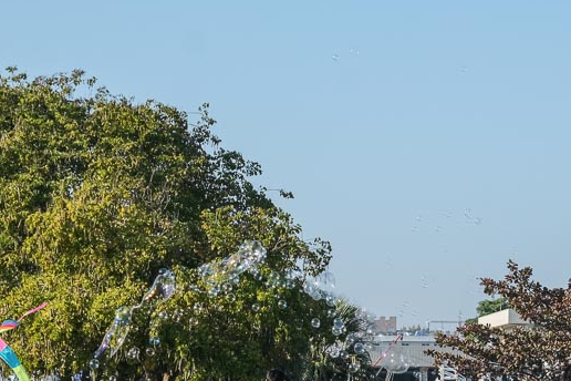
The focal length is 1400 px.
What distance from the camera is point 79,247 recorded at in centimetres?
3063

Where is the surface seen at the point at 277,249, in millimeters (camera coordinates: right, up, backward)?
(-191, -1367, -32264)

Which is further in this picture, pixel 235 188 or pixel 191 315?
pixel 235 188

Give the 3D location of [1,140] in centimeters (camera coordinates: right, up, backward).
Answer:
(-721, 127, -3602)

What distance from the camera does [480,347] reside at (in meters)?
41.4

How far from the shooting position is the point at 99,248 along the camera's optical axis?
30394mm

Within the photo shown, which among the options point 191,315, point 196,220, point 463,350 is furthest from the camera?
point 463,350

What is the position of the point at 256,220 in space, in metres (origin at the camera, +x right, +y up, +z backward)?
(-0.68, -0.71, -32.66)

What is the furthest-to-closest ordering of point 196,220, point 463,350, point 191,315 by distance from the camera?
1. point 463,350
2. point 196,220
3. point 191,315

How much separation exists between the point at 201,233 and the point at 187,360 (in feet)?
14.1

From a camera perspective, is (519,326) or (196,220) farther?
(519,326)

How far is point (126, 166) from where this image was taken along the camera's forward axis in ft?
113

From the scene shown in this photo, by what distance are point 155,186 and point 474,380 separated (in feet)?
40.0

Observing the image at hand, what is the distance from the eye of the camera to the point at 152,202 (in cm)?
3370

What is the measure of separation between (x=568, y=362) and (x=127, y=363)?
614 inches

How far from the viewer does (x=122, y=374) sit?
3187 centimetres

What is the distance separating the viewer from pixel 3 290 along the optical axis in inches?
1275

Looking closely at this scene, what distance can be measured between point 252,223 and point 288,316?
8.74ft

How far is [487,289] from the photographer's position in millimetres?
42483

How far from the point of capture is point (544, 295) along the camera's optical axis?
42.2 metres

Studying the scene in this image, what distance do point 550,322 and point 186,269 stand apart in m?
15.5

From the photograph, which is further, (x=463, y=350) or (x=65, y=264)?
(x=463, y=350)

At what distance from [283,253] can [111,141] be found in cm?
648
